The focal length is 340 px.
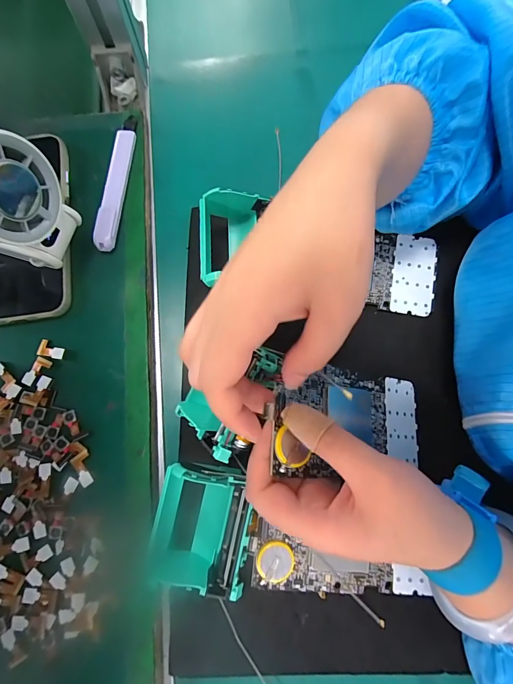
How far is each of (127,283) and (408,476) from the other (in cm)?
23.7

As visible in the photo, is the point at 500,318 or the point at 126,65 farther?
the point at 126,65

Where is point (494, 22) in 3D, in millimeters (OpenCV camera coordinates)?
(127, -171, 179)

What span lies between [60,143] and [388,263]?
0.298 m

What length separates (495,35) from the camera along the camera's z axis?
0.579 feet

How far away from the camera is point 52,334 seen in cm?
26.2

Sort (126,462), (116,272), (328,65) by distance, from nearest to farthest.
(126,462), (116,272), (328,65)

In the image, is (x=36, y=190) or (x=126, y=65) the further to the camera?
(x=126, y=65)

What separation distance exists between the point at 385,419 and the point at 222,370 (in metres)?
0.146

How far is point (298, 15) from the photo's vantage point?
0.560 m

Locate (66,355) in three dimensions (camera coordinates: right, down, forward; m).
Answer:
(-0.145, 0.010, 0.257)

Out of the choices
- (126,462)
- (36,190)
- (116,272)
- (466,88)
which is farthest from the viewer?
(116,272)

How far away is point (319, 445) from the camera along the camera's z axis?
0.546 ft

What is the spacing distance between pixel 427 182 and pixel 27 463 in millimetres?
334

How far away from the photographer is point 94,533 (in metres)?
0.227

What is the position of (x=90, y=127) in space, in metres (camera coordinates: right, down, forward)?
(-0.149, -0.193, 0.303)

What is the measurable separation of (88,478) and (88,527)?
1.25 inches

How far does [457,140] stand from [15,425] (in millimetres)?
348

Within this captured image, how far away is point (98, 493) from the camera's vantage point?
233 millimetres

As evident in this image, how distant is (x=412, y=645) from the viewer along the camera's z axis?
22.0cm

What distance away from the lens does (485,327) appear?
0.727ft

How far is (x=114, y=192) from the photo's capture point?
10.91 inches

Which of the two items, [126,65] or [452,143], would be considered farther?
[126,65]
